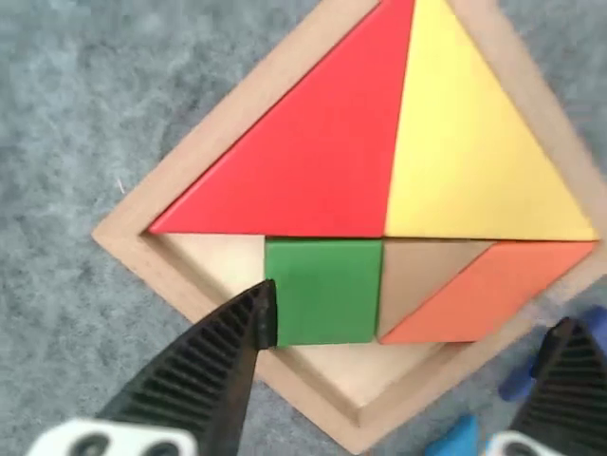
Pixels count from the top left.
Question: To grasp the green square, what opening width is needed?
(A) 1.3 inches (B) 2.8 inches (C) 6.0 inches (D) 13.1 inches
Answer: A

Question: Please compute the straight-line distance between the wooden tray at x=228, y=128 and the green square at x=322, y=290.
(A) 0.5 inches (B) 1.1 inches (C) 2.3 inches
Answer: C

